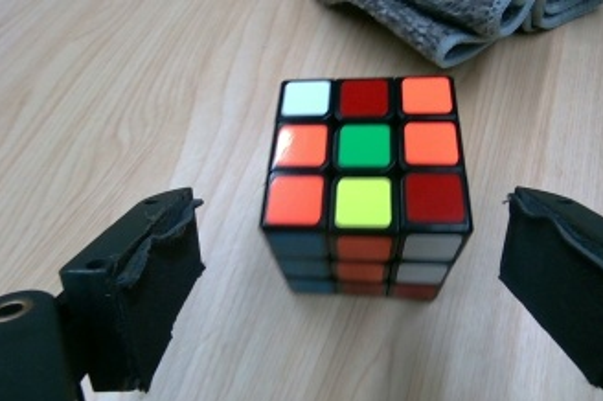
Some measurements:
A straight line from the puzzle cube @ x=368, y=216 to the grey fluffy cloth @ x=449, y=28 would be 11.5 centimeters long.
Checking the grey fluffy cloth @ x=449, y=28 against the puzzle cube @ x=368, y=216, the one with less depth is the puzzle cube.
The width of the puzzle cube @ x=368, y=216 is 5.4 centimeters.
